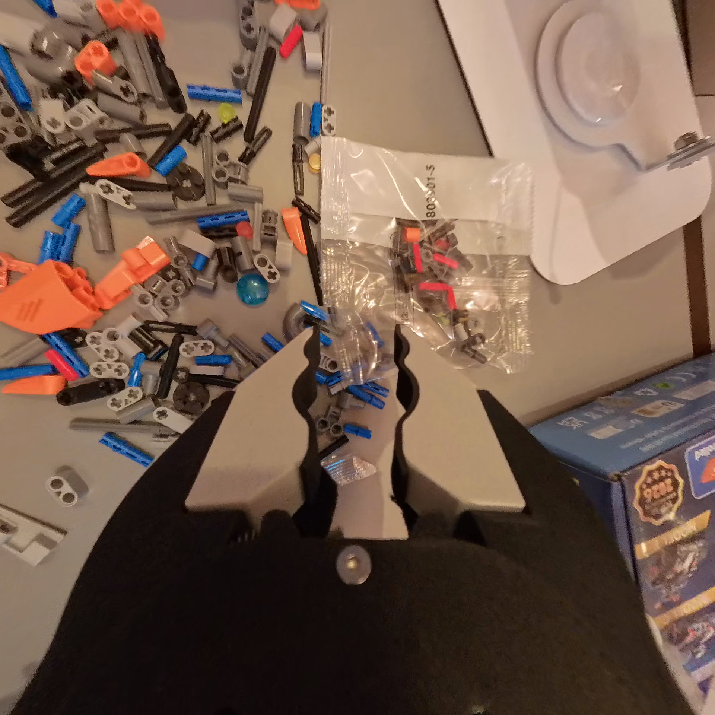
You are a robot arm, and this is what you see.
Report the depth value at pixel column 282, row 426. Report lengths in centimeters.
8.0 cm

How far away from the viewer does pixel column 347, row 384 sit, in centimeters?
16.4 cm

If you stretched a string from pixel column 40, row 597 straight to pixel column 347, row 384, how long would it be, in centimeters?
17.4 cm

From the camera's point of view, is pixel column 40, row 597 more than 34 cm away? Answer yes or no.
no

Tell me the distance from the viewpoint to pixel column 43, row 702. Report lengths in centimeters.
3.9 cm

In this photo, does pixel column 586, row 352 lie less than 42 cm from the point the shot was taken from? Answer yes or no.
yes

